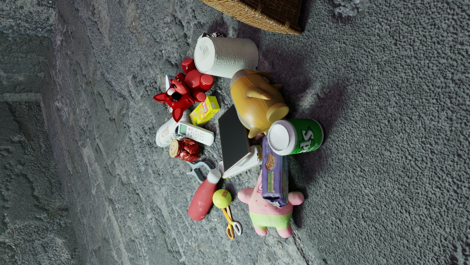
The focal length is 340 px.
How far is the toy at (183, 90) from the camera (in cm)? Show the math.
Edge pixels: (211, 75), (173, 119)
True span parallel to the image plane ≈ 20.5 cm
Span in the image = sqrt((211 - 173)^2 + (119 - 75)^2) = 58 px
Distance = focal length * true span / span in the image = 340 * 20.5 / 58 = 120.2 cm
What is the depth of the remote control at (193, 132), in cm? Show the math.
Edge pixels: (178, 126), (214, 140)
True span parallel to the image plane ≈ 14.2 cm
Span in the image = sqrt((214 - 178)^2 + (140 - 126)^2) = 39 px
Distance = focal length * true span / span in the image = 340 * 14.2 / 39 = 123.8 cm
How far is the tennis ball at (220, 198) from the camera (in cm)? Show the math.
Edge pixels: (212, 198), (231, 198)
True span parallel to the image plane ≈ 6.8 cm
Span in the image = 231 - 212 = 19 px
Distance = focal length * true span / span in the image = 340 * 6.8 / 19 = 121.7 cm
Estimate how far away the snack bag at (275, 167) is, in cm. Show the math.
Edge pixels: (267, 136), (266, 200)
True span parallel to the image plane ≈ 17.4 cm
Span in the image = sqrt((267 - 266)^2 + (200 - 136)^2) = 64 px
Distance = focal length * true span / span in the image = 340 * 17.4 / 64 = 92.4 cm
